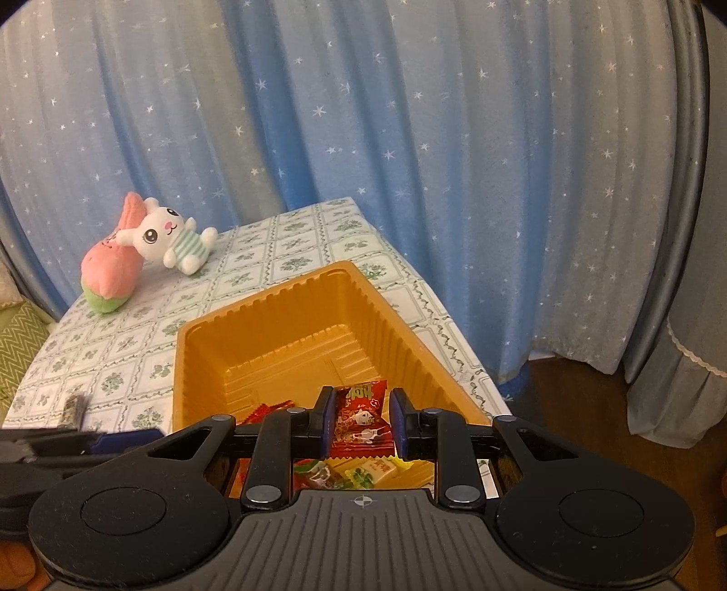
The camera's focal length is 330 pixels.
How far off is the spot at (483, 454) from whoever took this picture?
I'd say 8.3 cm.

depth of the spot at (434, 312)
Its depth is about 37.8 cm.

Is it the case that the spot at (141, 396) is closer to the camera than the spot at (356, 249)? (Y/N)
Y.

Is the spot at (525, 221) located more distant from the camera compared to the spot at (267, 62)? (Y/N)
Y.

For this image, determine the depth of the spot at (591, 71).
Roughly 53.8 cm from the viewpoint.

Roughly how far is the spot at (525, 221) from the spot at (267, 62) in the actual scene?
Roughly 72.5 cm in a straight line.

How far from the spot at (591, 71) is the spot at (434, 312)?
Roughly 80.2 cm.

